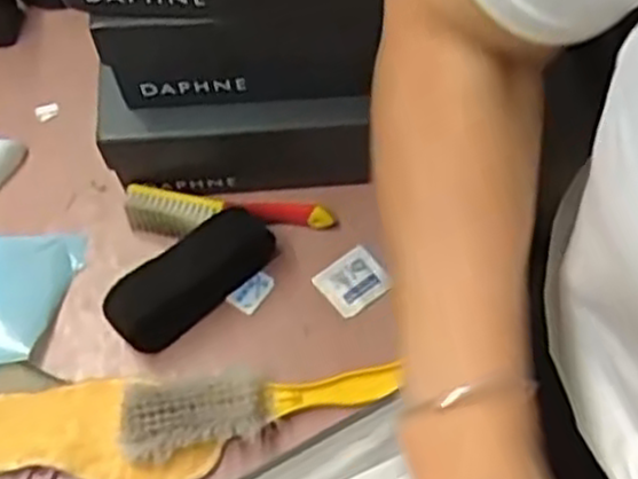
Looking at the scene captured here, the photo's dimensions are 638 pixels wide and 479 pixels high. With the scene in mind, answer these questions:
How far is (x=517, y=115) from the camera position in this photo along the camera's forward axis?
14.71 inches

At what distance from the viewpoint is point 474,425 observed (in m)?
0.339

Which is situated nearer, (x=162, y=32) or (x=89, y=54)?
(x=162, y=32)

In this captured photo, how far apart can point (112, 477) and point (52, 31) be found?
0.385m

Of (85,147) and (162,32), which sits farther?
(85,147)

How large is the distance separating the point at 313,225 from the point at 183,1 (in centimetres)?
21.5

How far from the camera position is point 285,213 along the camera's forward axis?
0.676 meters

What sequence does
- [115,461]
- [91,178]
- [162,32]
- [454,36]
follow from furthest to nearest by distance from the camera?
[91,178]
[115,461]
[162,32]
[454,36]

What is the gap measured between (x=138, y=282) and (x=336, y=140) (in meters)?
0.174

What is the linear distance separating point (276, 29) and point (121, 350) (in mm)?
267

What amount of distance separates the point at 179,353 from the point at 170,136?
0.161 metres

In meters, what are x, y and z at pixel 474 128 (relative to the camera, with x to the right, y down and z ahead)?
(0.067, -0.048, 0.372)

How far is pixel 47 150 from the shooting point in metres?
0.720

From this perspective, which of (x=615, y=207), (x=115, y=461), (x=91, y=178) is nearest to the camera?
(x=615, y=207)

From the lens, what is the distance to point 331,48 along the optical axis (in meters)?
0.564

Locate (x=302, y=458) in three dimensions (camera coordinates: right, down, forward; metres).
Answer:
(-0.010, 0.139, 0.549)

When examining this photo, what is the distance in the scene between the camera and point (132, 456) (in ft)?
1.921

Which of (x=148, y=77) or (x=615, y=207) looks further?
(x=148, y=77)

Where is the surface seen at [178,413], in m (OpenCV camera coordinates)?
(-0.095, 0.117, 0.588)

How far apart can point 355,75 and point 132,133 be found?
165mm

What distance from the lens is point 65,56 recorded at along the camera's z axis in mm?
745

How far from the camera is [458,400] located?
1.126ft

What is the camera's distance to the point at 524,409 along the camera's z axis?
345 millimetres
